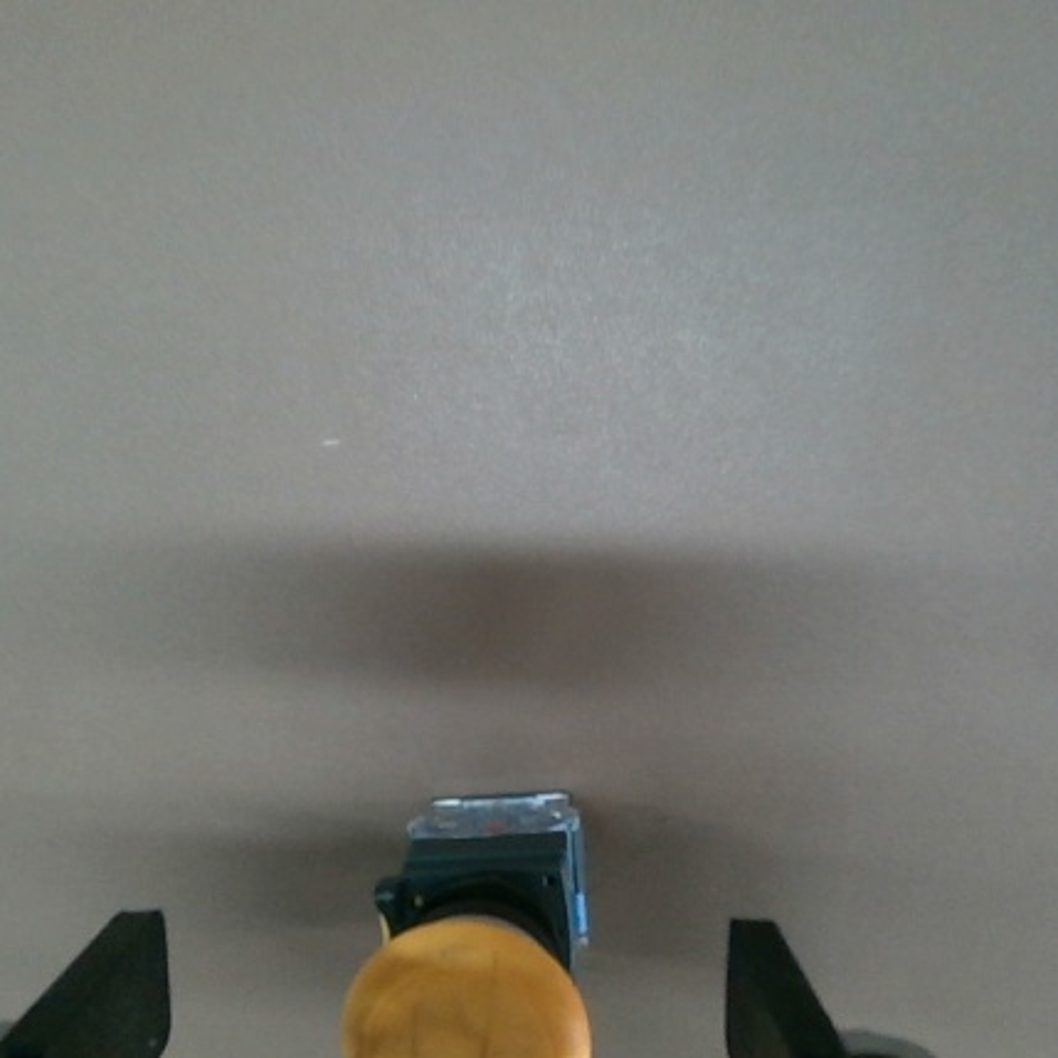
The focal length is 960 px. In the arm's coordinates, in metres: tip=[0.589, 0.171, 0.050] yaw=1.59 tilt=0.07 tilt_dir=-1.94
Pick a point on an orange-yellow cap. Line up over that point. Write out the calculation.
Orange-yellow cap: at (467, 1039)
Spot straight below the gripper: (456, 943)
Offset right in the image ≈ 0.004 m
Offset up in the image ≈ -0.004 m
Image right, in the arm's axes = (cos(yaw), sin(yaw)) = (cos(1.59), sin(1.59)) = (-0.019, 1.000)
Image up, in the arm's axes = (-sin(yaw), cos(yaw)) = (-1.000, -0.019)
Move = offset right × image right + offset up × image up = 0.004 × (-0.019, 1.000) + (-0.004) × (-1.000, -0.019) = (0.004, 0.004) m
Goal = tip + move = (0.589, 0.171) + (0.004, 0.004) = (0.593, 0.175) m
Distance to move = √(0.004² + 0.004²) = 0.006 m
Lined up before moving (within 0.02 m)? 0.006 < 0.02, so yes
